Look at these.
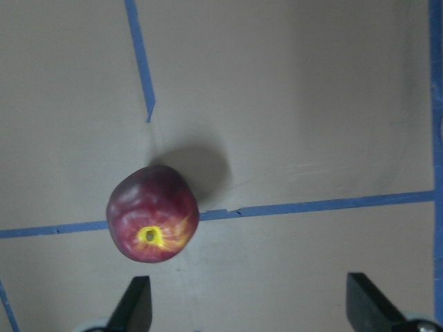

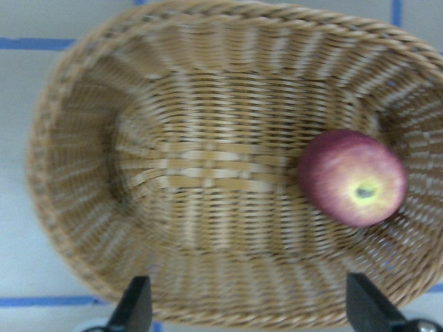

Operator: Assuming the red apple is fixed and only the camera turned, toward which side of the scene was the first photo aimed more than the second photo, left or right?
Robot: Right
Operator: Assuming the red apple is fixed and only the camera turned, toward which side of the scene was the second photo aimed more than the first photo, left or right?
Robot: Left
